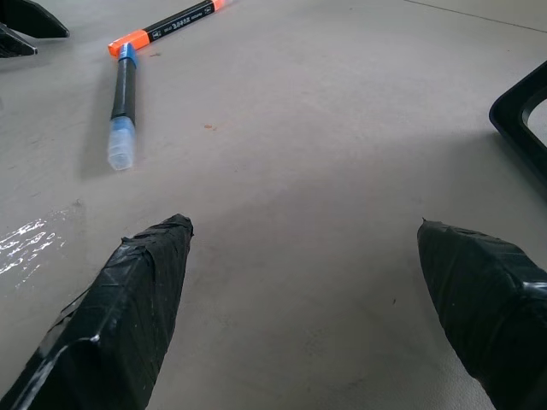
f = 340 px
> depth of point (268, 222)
12.2cm, roughly.
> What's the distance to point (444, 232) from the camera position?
Roughly 8.6cm from the viewpoint.
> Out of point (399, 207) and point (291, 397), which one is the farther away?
That would be point (399, 207).
